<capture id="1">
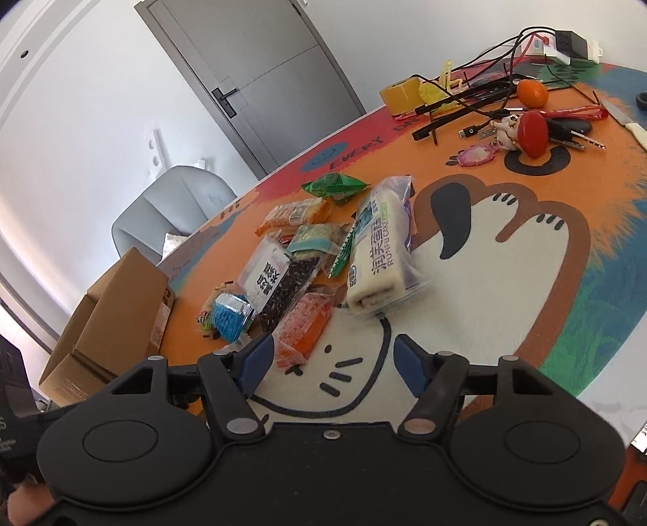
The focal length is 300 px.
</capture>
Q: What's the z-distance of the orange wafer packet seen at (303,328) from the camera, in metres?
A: 0.196
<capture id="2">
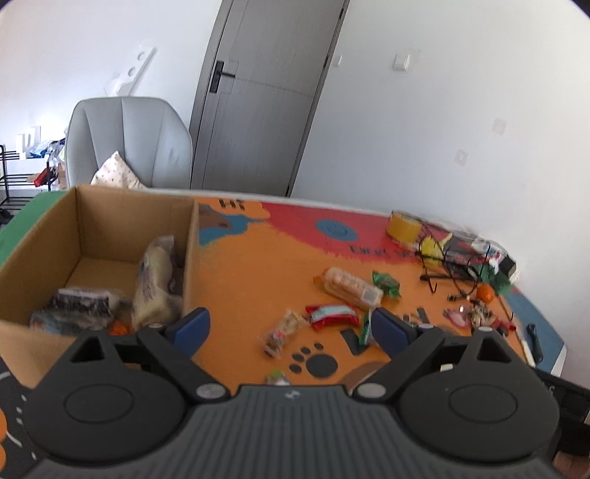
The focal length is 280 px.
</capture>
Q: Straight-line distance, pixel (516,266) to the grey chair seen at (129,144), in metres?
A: 1.251
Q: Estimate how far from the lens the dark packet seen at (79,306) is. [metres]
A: 0.172
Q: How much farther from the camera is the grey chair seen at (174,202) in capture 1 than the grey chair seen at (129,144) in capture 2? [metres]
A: 0.217
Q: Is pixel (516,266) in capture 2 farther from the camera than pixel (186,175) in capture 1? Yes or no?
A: No
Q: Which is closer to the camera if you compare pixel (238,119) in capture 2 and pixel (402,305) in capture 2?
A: pixel (402,305) in capture 2
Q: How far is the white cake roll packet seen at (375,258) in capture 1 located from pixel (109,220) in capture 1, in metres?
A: 2.330
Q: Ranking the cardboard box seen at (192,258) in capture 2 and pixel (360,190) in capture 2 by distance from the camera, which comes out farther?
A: pixel (360,190) in capture 2
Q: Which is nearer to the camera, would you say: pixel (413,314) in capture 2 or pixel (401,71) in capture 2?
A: pixel (413,314) in capture 2
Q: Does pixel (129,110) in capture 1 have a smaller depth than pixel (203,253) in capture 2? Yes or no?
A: No
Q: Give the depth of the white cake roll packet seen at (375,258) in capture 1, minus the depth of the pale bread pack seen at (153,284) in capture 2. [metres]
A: -0.029
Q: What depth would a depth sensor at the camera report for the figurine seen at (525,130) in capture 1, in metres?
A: 0.199
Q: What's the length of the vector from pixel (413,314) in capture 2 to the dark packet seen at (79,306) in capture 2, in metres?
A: 0.419
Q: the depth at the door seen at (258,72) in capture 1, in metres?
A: 1.605
